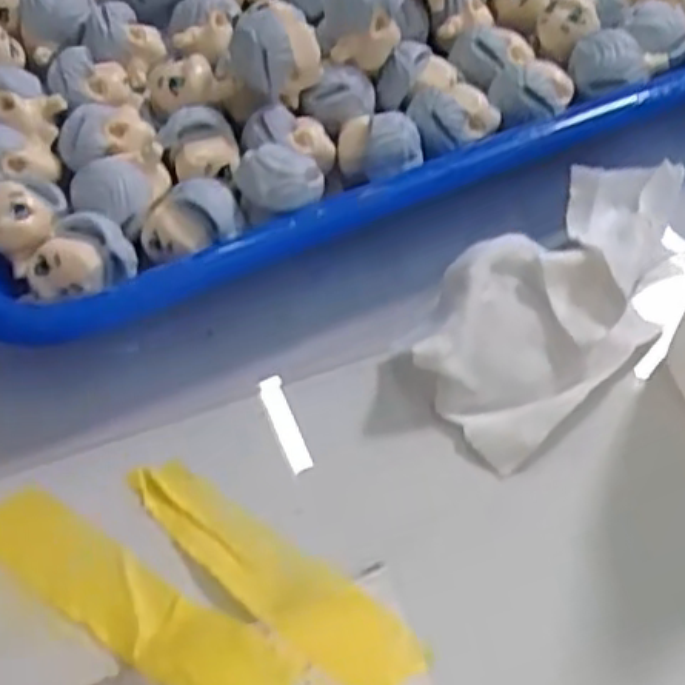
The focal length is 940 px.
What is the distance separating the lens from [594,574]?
0.752ft

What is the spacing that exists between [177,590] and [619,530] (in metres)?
0.11

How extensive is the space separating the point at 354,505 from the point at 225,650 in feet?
0.16

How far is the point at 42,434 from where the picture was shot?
0.24m

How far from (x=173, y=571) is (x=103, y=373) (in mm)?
56

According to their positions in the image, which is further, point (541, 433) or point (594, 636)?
point (541, 433)

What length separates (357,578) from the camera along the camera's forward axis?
0.727 feet

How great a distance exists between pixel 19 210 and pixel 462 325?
0.396ft

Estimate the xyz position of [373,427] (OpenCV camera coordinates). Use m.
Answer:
(0.008, 0.023, 0.251)

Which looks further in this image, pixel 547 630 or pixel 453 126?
pixel 453 126

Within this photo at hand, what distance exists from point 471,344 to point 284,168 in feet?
0.23

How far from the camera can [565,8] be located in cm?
30.7

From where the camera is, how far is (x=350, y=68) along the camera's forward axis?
287 mm

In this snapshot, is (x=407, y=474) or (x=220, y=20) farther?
(x=220, y=20)

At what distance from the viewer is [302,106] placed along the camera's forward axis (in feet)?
0.95

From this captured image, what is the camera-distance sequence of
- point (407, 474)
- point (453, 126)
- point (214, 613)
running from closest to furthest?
point (214, 613) → point (407, 474) → point (453, 126)

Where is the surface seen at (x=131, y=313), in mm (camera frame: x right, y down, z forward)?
(-54, -7, 238)

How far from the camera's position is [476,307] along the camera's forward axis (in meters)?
0.25

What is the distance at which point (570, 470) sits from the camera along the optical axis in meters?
0.25

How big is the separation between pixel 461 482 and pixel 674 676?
0.216 feet

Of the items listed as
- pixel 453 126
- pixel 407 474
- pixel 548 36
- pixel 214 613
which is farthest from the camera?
pixel 548 36

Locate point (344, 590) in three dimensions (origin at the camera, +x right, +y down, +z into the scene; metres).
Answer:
(0.000, 0.058, 0.219)

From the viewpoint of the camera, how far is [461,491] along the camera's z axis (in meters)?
0.24
